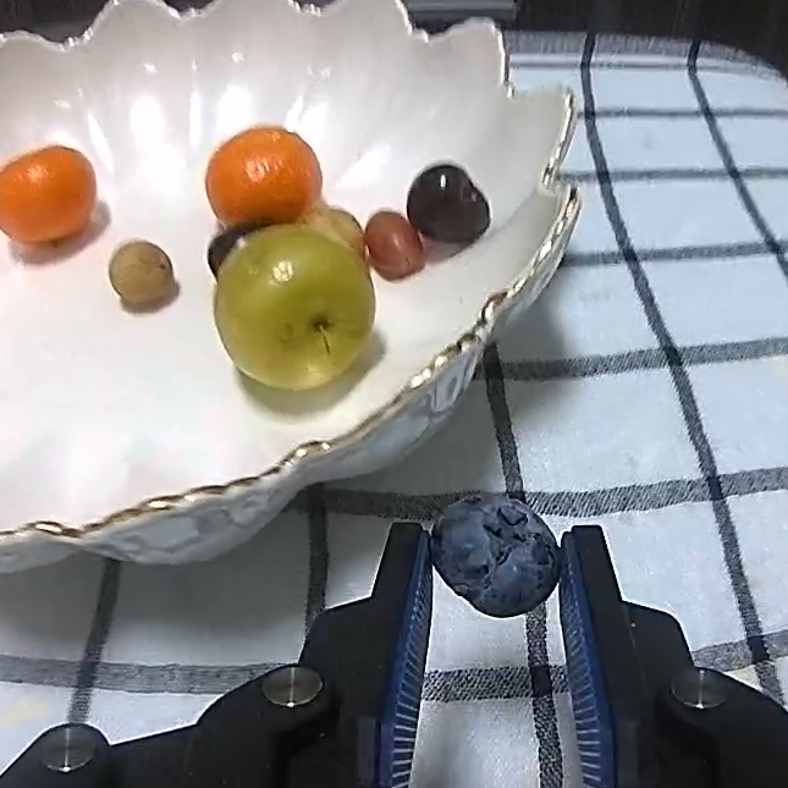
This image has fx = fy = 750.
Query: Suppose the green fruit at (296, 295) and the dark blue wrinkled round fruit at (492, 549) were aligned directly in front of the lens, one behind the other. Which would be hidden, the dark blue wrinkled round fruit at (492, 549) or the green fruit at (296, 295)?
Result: The green fruit
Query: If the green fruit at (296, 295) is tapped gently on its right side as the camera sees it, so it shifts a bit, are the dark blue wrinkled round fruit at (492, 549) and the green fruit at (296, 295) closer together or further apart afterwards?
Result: Further apart
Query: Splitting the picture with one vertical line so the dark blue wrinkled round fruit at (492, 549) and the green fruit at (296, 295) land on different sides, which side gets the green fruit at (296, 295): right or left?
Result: Left
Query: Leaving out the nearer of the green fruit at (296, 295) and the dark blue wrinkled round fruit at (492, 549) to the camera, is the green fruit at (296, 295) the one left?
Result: Yes
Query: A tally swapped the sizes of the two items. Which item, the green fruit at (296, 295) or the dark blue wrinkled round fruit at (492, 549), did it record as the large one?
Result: The dark blue wrinkled round fruit
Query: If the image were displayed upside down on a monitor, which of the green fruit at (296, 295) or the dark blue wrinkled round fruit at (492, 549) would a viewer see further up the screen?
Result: The dark blue wrinkled round fruit
